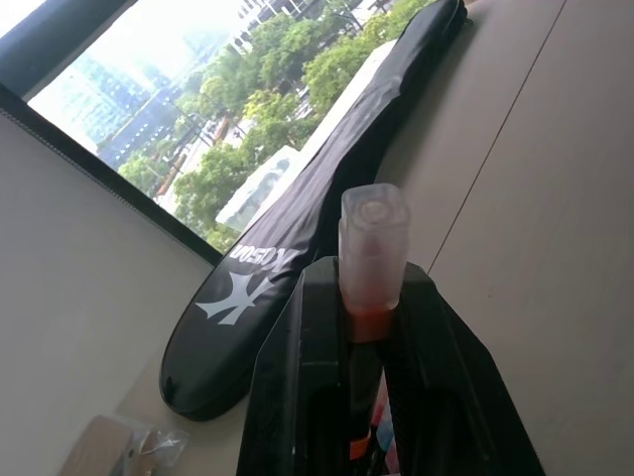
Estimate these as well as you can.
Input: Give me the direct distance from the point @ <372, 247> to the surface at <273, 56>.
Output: 1.192 metres
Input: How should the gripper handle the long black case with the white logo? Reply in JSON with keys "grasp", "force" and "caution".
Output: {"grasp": "pinch across a narrow part or edge of the case", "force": "gentle to moderate", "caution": "it is long, so lift slowly and watch for it tipping or swinging into the window"}
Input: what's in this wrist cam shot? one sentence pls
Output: A black gripper is in front of an object with a translucent tip and an orange-red band, with a long black case bearing a white logo lying by a window that looks out on trees and buildings.
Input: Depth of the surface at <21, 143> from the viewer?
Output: 0.787 metres
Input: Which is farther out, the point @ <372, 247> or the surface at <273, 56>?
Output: the surface at <273, 56>
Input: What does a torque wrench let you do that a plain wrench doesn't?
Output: It lets you tighten a fastener to a specific torque.
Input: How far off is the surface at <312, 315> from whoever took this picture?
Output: 0.068 metres
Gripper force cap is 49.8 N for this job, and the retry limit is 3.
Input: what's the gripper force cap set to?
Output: 49.8 N
